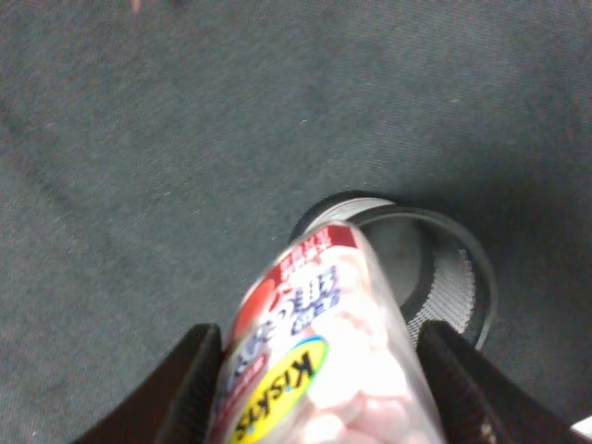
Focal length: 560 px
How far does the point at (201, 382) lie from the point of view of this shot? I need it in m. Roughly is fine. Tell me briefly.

0.10 meters or so.

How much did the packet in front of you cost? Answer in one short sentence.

I can't tell the packet's price from this photo.

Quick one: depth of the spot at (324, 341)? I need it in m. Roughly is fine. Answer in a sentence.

Its depth is about 0.09 meters.

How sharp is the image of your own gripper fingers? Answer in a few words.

Blurry and out of focus.

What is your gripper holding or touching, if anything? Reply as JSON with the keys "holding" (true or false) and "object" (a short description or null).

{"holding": true, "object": "shiny red and white packet with a yellow label"}

